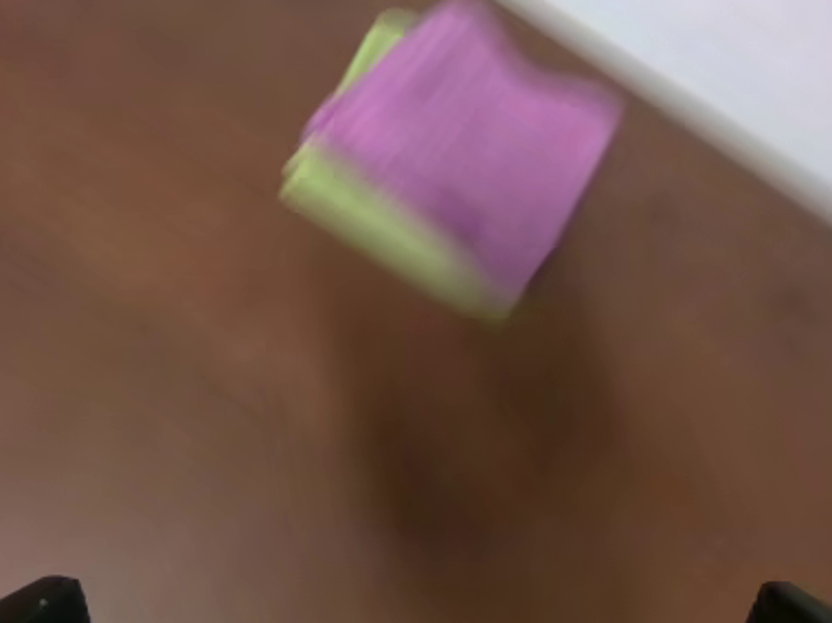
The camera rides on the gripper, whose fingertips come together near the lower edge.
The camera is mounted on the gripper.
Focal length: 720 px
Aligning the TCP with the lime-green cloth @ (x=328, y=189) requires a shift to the left.
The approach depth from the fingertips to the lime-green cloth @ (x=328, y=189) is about 35 cm.
